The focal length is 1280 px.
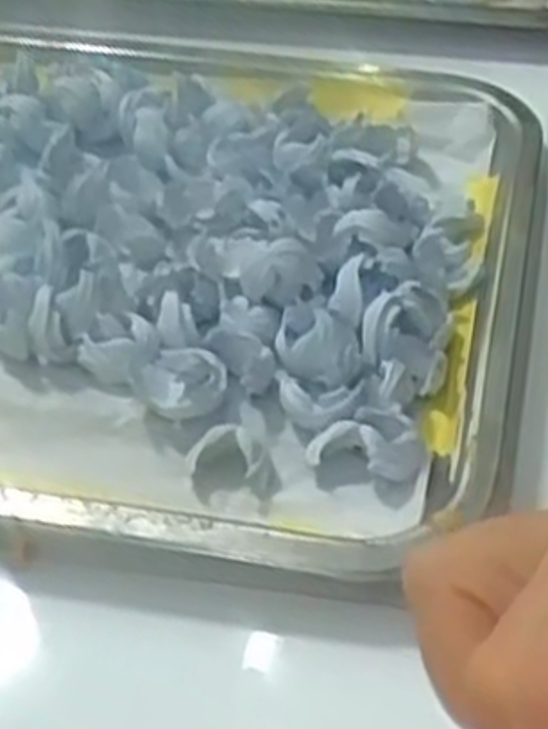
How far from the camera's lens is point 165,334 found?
16.90 inches

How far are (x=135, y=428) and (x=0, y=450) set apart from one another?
0.04 meters

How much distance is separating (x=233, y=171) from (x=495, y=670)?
1.007ft

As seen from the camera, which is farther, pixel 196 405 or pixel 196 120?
pixel 196 120

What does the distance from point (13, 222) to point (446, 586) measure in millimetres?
294

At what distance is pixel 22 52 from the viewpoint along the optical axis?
55.0 cm

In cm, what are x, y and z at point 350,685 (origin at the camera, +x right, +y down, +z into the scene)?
(2.1, 9.0, 36.1)

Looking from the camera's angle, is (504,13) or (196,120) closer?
(196,120)

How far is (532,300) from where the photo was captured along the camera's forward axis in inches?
17.51

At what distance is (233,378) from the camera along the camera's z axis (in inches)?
16.54

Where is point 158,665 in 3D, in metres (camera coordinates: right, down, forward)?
(-0.032, 0.084, 0.366)

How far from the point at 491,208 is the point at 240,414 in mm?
137

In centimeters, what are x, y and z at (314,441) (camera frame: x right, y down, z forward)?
(1.3, 2.4, 40.2)

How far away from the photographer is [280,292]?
1.423 feet

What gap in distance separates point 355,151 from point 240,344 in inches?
4.17

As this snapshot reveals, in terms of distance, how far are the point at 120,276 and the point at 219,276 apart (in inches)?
1.39

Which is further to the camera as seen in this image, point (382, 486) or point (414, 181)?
point (414, 181)

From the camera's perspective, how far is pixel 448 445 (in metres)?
0.40

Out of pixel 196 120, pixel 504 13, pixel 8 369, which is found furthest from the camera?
pixel 504 13

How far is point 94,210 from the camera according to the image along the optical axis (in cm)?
47.9

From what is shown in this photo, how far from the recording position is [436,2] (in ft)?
1.92

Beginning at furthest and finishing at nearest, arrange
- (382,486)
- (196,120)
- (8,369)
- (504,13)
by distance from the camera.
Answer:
1. (504,13)
2. (196,120)
3. (8,369)
4. (382,486)

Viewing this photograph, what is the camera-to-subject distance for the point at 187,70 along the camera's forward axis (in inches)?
21.59
